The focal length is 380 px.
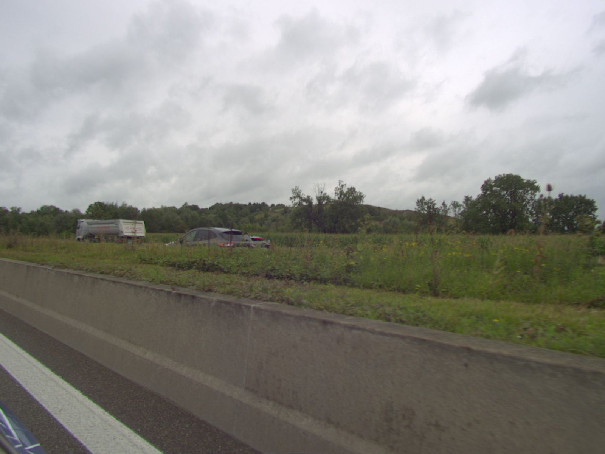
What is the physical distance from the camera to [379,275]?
4.16 m

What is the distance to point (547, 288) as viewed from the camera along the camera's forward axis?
122 inches

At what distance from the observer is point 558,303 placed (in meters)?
2.94

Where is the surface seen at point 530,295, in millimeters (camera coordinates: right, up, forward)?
(1875, -547, 3110)

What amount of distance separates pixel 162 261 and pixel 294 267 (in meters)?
3.04

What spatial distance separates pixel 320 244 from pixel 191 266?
7.52 feet

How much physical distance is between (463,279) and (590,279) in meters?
1.03

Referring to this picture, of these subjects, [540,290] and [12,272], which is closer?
[540,290]

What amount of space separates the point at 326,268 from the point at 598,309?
2.73 m

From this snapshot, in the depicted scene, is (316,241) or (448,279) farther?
(316,241)

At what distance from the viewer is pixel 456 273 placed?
149 inches

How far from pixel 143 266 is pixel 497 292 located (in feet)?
18.1

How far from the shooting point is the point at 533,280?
324 cm

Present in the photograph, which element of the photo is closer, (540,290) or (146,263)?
(540,290)

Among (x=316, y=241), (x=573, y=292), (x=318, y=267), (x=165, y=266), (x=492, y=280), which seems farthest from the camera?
(x=165, y=266)

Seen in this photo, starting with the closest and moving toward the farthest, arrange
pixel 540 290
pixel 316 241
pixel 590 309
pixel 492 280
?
pixel 590 309, pixel 540 290, pixel 492 280, pixel 316 241

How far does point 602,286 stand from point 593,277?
12cm

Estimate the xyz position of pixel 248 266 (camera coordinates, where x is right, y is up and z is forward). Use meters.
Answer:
(-0.82, -0.59, 5.76)

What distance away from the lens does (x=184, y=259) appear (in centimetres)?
656

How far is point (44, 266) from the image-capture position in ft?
21.0

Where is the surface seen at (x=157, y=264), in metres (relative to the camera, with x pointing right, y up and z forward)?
(-2.70, -0.68, 7.02)

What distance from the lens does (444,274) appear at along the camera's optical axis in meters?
3.88

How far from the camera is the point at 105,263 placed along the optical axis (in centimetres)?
712
